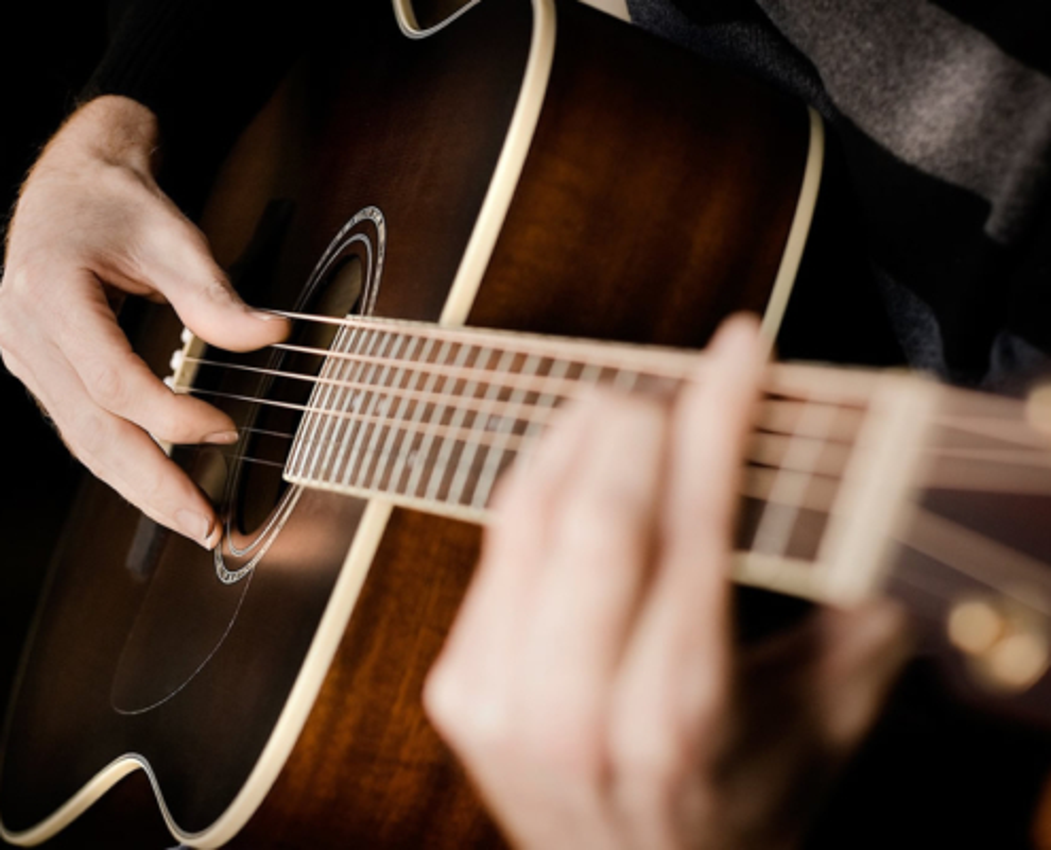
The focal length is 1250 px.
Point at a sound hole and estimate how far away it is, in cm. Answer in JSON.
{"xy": [289, 398], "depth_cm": 42.3}
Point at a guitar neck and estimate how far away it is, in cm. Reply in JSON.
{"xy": [521, 383], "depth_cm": 29.5}
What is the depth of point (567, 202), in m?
0.348
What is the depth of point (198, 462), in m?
0.472
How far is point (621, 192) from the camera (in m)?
0.355
